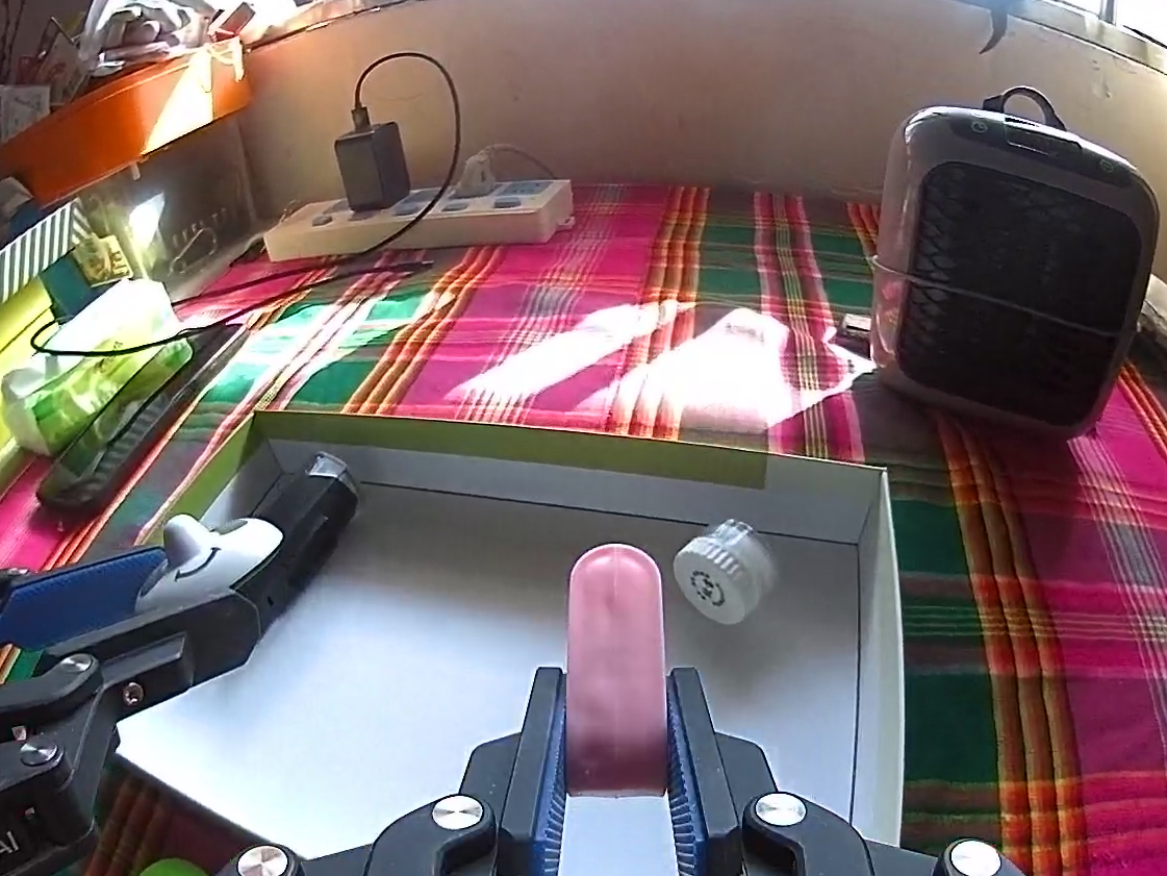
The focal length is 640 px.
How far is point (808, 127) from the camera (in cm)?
42.4
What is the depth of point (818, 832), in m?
0.072
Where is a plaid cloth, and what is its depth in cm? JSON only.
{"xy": [1131, 700], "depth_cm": 15.5}
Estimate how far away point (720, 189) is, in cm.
46.8
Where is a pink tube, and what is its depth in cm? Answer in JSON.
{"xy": [615, 601], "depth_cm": 11.6}
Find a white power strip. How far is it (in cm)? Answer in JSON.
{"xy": [523, 210], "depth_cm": 39.2}
